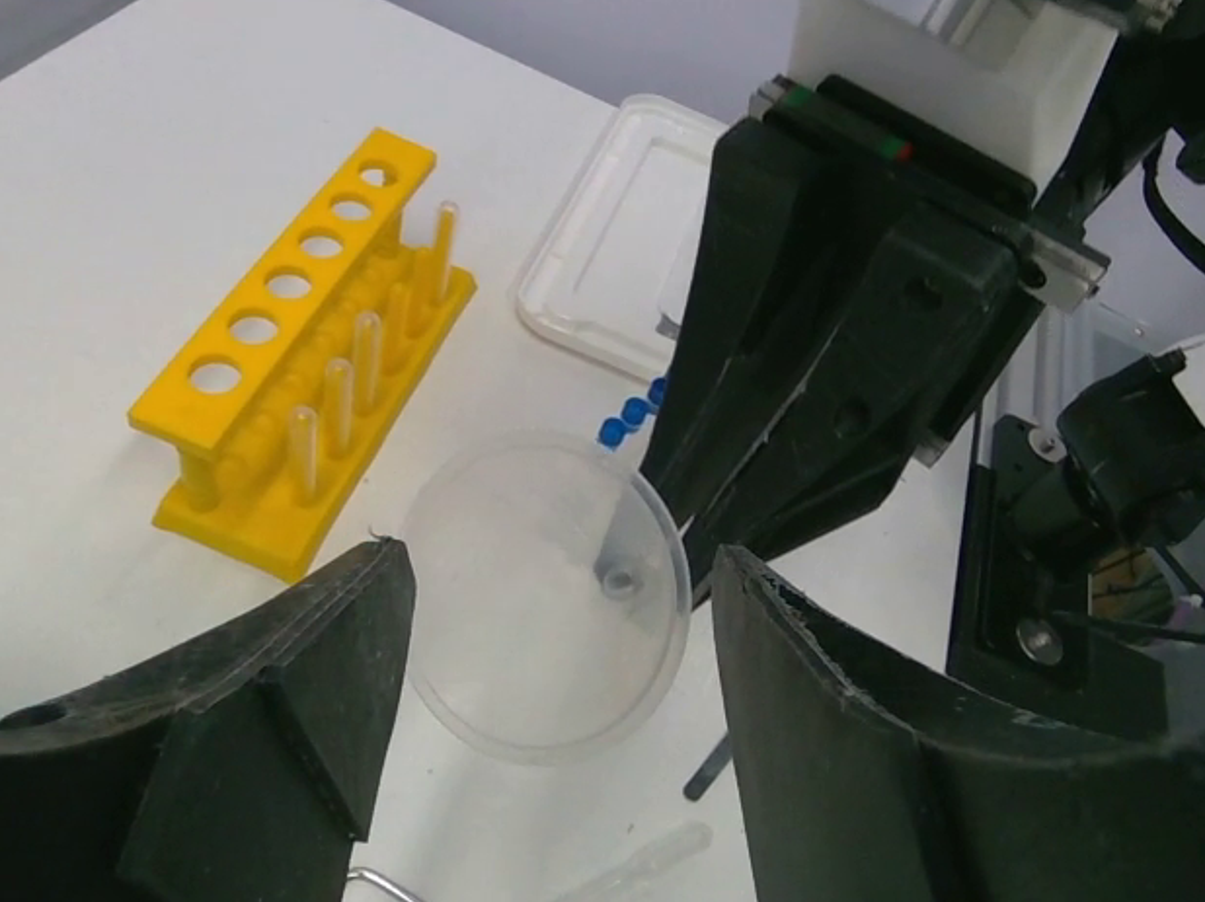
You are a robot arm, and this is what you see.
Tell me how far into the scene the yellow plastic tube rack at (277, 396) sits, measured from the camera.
The yellow plastic tube rack at (277, 396) sits about 39.7 centimetres away.
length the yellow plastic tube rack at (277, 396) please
My estimate is 24.3 centimetres.
